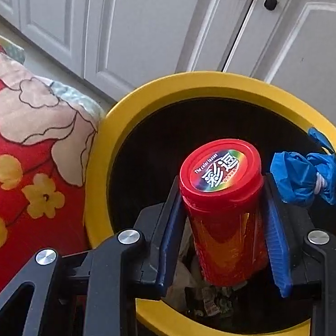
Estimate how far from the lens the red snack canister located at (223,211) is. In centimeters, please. 10.1cm
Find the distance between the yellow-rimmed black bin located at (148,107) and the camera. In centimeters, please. 25.1cm
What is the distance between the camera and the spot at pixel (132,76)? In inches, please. 27.2in
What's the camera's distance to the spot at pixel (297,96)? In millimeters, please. 465mm
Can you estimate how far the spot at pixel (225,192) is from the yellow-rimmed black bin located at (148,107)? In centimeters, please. 17.0cm
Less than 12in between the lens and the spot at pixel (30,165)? Yep
